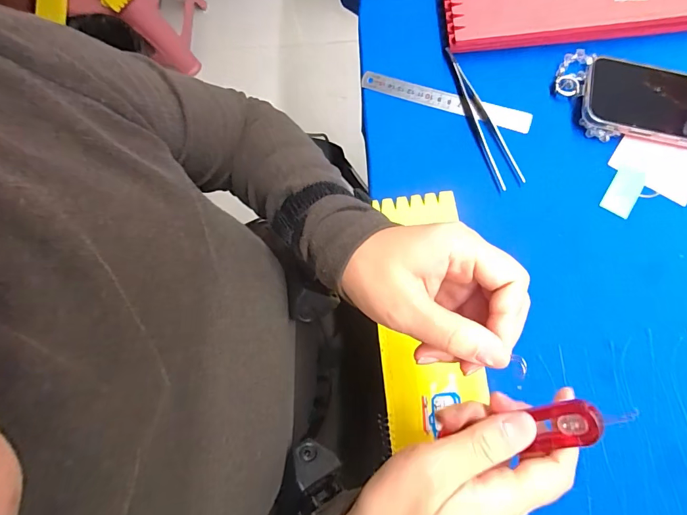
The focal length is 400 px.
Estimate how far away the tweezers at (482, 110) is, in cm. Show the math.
Edge pixels: (449, 60), (525, 183)
Real size across the line of sight ≈ 14.2 cm
Apparent size = √((525 − 449)² + (183 − 60)²) = 145 px
Depth = focal length × real size ÷ apparent size = 400 × 14.2 ÷ 145 = 39.2 cm
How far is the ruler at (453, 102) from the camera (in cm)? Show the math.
Edge pixels: (361, 80), (530, 125)
Real size across the line of sight ≈ 17.6 cm
Apparent size = √((530 − 361)² + (125 − 80)²) = 175 px
Depth = focal length × real size ÷ apparent size = 400 × 17.6 ÷ 175 = 40.2 cm
